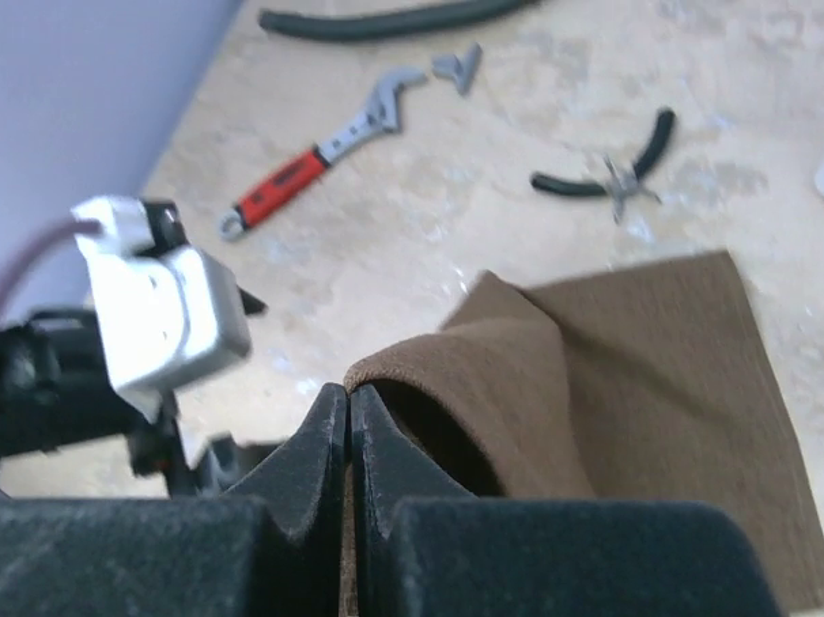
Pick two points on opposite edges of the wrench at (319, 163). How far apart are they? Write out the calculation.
True span ≈ 24.9 cm
Edge pixels: (231, 239), (425, 74)
Apparent span = √((425 - 231)² + (239 - 74)²) = 255 px
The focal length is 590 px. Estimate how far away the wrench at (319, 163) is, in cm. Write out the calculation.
Depth = focal length × true span / apparent span = 590 × 24.9 / 255 = 57.6 cm
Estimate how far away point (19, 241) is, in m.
0.643
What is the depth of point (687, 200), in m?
0.434
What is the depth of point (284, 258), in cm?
57.6
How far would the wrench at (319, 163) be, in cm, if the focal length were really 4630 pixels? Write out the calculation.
Depth = focal length × true span / apparent span = 4630 × 24.9 / 255 = 452.1 cm
